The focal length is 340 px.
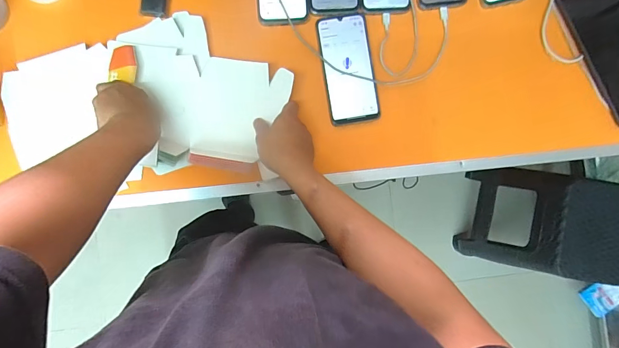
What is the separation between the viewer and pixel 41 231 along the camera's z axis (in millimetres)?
250

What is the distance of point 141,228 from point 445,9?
1242 mm

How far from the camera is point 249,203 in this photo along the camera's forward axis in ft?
4.421

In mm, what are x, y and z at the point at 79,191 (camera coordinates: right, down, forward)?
(-192, 15, 287)

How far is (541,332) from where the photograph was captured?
1.448 meters

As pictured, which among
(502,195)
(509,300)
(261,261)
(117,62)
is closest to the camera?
(261,261)

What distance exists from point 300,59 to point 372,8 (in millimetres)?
142

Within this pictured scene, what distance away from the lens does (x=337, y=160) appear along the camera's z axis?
1.806 ft

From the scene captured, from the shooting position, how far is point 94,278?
125.2 centimetres

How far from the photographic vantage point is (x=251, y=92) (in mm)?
531

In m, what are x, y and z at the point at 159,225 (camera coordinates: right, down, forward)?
(-0.591, 0.204, 1.348)

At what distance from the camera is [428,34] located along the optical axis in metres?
0.555

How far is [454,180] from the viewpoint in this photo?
1.350m

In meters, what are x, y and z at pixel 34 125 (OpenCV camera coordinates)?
(-0.443, -0.078, 0.555)

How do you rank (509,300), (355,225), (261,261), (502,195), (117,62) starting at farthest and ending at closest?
1. (509,300)
2. (502,195)
3. (117,62)
4. (355,225)
5. (261,261)

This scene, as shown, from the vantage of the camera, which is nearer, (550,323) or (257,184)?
(257,184)

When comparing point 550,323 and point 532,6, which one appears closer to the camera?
point 532,6

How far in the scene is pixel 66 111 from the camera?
590 millimetres

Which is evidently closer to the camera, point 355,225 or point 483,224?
point 355,225

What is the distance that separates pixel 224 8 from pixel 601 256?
43.12 inches

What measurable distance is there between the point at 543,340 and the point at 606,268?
2.395 feet

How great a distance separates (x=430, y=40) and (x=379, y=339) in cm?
47.1

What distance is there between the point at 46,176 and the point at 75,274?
1165 mm
